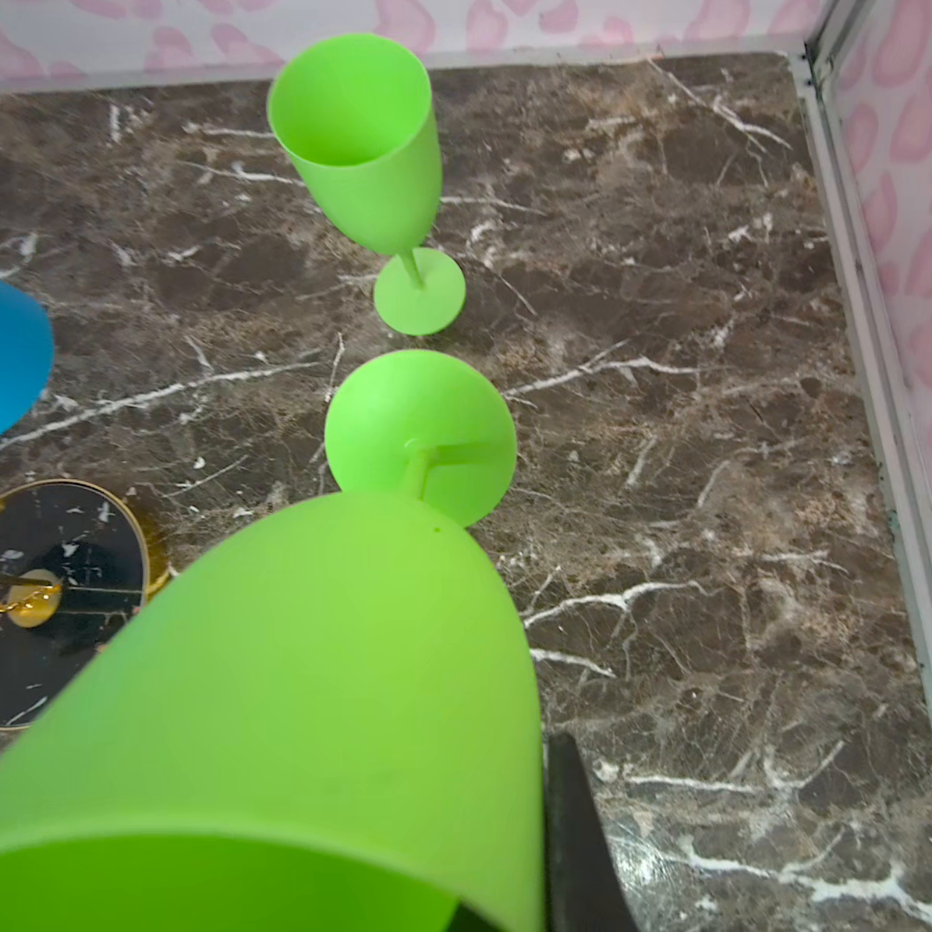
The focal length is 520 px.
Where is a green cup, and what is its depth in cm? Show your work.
Position in the image: (351, 118)
Edges: (327, 216), (439, 151)
Size in pixels = sqrt((439 - 327)**2 + (216 - 151)**2) = 129 px
True size ~ 7.1 cm
Distance from the camera = focal length * true size / size in pixels = 520 * 7.1 / 129 = 28.6 cm
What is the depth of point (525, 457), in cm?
39.6
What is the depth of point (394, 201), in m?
0.29
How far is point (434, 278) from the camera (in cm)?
42.9
